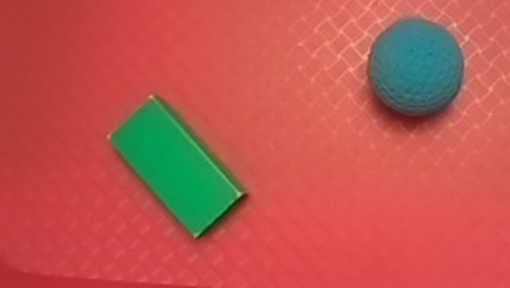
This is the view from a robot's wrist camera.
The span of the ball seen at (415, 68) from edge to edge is 4.0 cm.
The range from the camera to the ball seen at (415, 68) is 26.3 cm.
